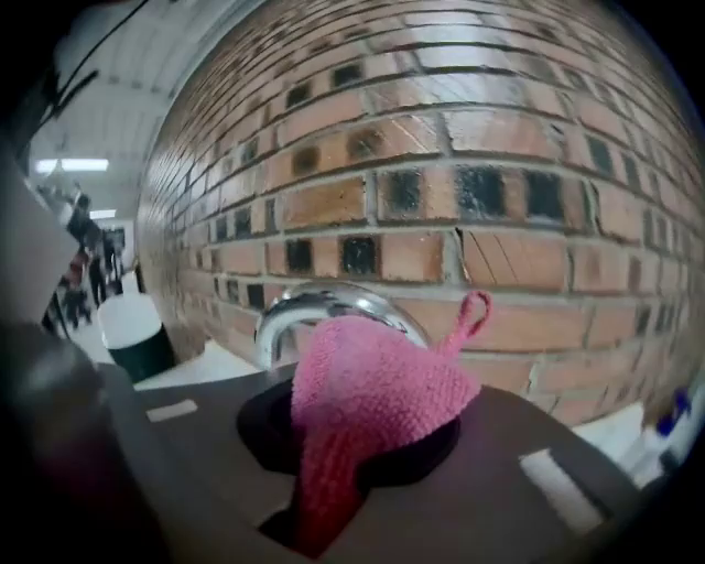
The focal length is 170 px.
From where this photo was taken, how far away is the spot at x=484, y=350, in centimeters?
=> 13.4cm
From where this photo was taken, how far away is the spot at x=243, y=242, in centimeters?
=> 24.1cm
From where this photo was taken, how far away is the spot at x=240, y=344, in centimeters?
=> 31.3cm
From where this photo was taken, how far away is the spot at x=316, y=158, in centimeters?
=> 16.6cm
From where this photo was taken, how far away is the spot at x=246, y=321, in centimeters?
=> 28.2cm
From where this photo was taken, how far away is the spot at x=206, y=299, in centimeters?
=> 35.8cm
